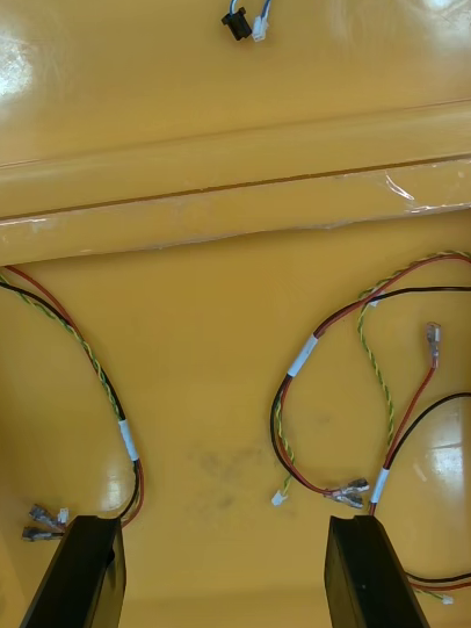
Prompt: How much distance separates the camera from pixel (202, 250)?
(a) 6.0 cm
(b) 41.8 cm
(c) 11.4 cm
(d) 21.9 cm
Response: (d)

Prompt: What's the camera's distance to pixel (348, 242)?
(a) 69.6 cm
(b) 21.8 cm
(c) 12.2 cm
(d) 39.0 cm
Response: (b)

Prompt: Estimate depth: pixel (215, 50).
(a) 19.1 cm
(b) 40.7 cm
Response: (a)

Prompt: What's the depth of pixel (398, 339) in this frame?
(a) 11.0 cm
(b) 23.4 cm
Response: (b)

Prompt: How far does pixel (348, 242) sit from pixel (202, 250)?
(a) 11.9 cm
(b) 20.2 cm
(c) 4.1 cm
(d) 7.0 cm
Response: (d)

